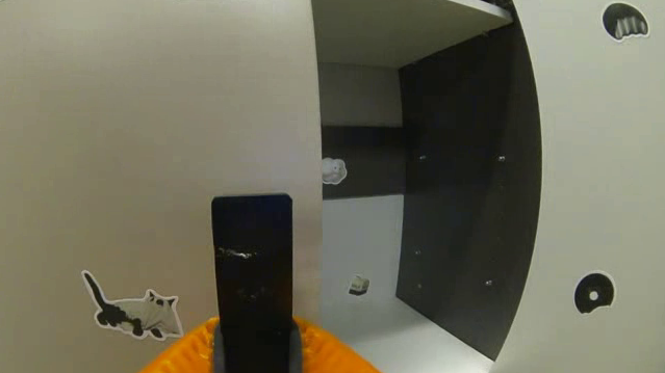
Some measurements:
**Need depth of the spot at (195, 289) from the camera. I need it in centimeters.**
15.1 centimeters

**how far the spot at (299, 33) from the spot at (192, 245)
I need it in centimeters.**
13.5 centimeters

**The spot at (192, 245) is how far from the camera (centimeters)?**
14.8 centimeters

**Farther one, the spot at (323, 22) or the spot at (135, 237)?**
the spot at (323, 22)

